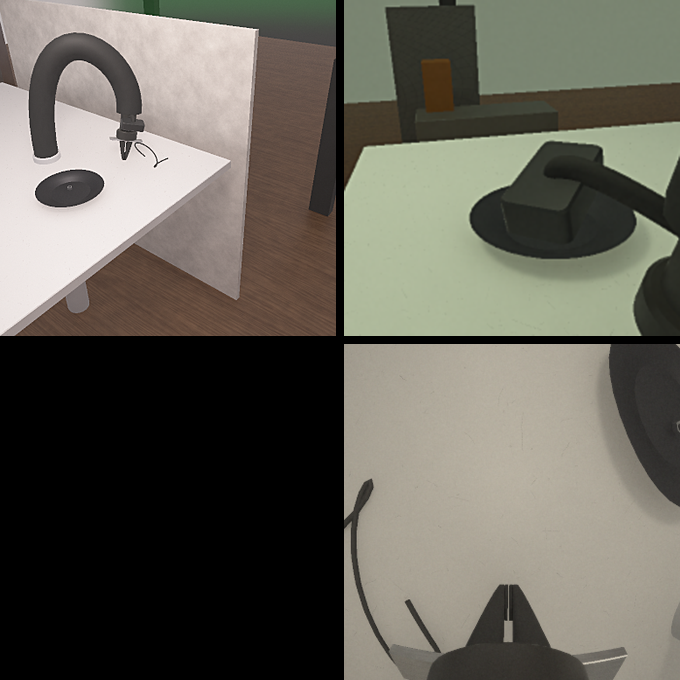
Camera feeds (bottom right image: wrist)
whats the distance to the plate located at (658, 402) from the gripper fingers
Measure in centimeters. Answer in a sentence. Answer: I'd put it at 21.7 cm.
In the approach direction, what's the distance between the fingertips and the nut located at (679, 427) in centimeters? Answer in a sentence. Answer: The nut located at (679, 427) is 6.3 cm ahead.
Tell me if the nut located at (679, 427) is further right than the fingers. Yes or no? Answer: Yes
